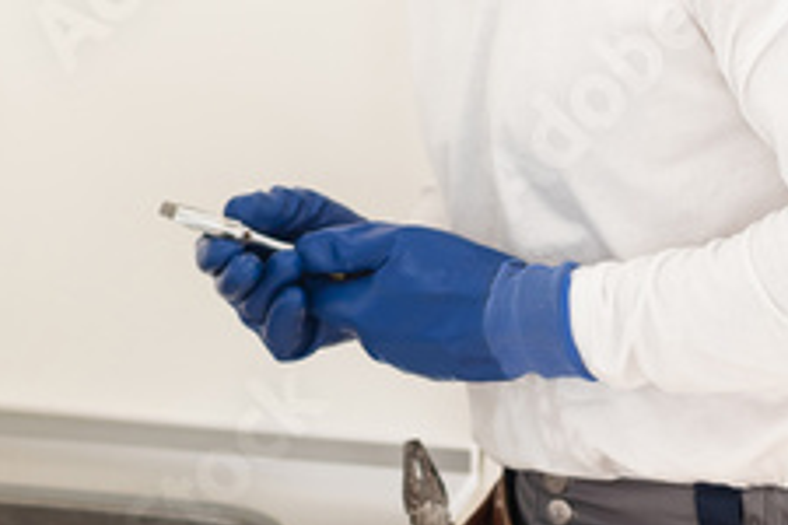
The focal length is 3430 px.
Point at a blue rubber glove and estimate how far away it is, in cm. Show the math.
Position in the image: (436, 302)
Edges: (274, 257), (572, 337)
Size in pixels = √((572 - 274)² + (337 - 257)²) = 309 px
True size ≈ 17.2 cm
Depth = focal length · true size / size in pixels = 3430 · 17.2 / 309 = 190.9 cm
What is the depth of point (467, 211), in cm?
201.2
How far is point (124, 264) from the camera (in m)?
2.399
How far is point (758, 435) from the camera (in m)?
1.889
